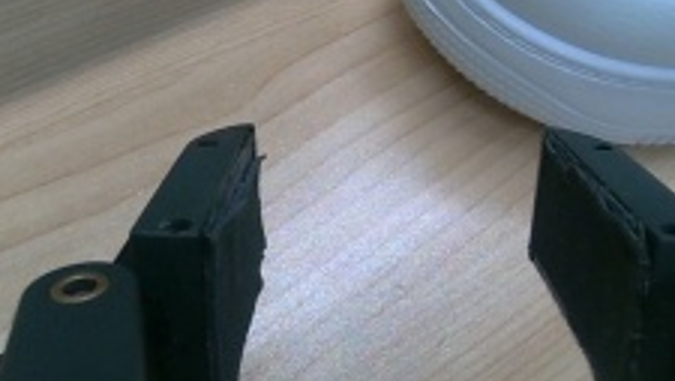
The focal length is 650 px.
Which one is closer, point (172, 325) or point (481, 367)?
point (172, 325)

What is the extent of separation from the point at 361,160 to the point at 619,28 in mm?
71

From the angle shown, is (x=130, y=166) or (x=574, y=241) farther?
(x=130, y=166)

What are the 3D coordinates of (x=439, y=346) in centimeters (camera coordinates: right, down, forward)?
(2.4, 3.6, 15.1)

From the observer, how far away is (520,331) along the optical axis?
15.5 cm

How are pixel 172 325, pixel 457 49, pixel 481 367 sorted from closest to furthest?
pixel 172 325
pixel 481 367
pixel 457 49

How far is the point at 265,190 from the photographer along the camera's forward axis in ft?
0.542

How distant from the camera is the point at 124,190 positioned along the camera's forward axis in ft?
0.526

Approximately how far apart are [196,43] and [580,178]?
12.6 cm

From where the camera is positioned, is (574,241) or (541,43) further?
(541,43)

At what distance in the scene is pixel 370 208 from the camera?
0.166 meters

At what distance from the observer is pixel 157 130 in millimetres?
170

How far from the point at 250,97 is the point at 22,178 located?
60mm

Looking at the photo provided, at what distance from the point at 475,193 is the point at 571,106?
3.3cm

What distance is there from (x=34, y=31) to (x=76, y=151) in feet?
0.136

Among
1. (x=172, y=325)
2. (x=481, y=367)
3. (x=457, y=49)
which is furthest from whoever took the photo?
(x=457, y=49)

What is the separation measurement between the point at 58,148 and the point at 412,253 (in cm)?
9.2

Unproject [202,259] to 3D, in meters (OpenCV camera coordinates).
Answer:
(-0.016, 0.008, 0.078)

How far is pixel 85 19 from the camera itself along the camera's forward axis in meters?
0.184

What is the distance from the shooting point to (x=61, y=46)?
0.179m

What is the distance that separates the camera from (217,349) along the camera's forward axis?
8.3 centimetres

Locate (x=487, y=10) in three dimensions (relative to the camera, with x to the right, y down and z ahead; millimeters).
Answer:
(37, -45, 161)

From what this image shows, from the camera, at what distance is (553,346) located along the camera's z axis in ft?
0.506
